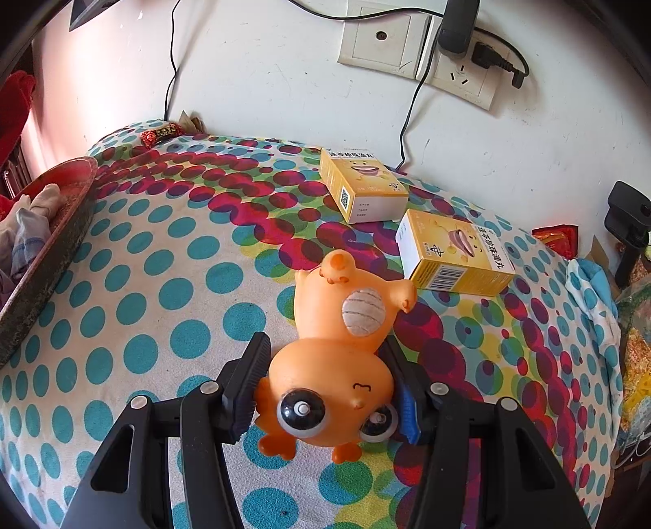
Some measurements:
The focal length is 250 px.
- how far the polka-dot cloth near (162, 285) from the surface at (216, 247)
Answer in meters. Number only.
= 0.047
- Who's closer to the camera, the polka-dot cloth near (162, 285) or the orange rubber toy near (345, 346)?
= orange rubber toy
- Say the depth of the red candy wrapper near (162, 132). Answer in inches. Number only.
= 10.6
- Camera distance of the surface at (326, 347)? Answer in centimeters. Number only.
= 8.5
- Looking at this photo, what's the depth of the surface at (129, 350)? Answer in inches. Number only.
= 4.2
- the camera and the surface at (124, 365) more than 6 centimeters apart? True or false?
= True
